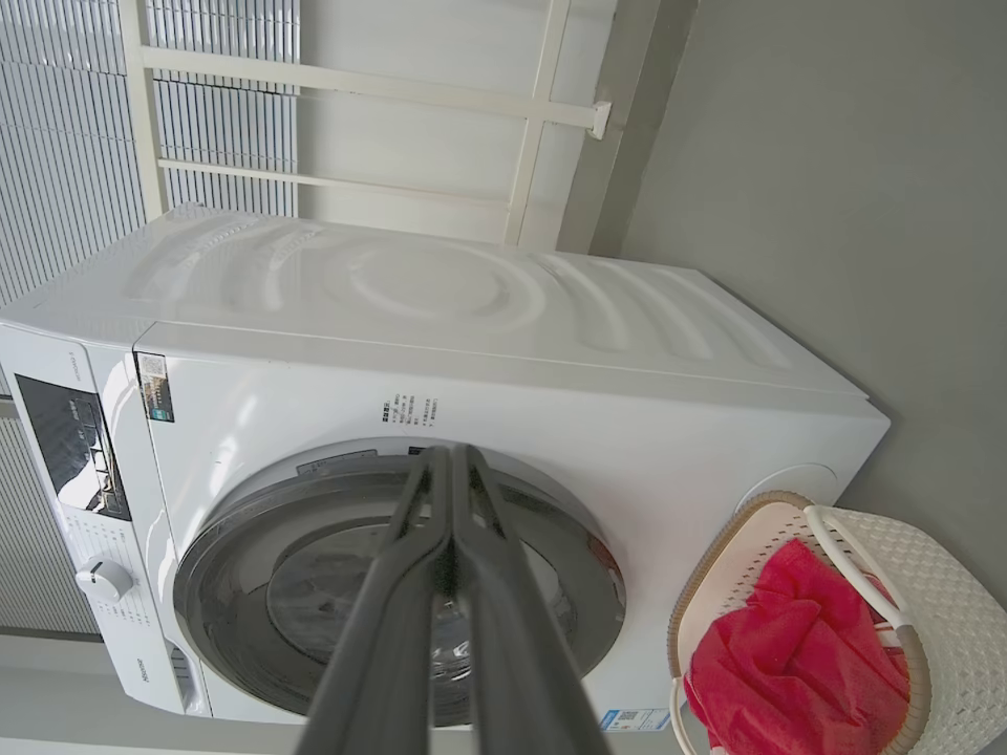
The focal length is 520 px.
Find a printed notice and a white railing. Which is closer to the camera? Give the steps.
Printed notice: pixel (409, 410), depth ≈ 46.0 cm
White railing: pixel (535, 108), depth ≈ 115.4 cm
Comparison: 46.0 < 115.4
Closer to the camera: printed notice
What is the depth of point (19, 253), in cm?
130.6
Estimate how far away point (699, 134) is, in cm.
91.0
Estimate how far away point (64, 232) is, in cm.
128.7
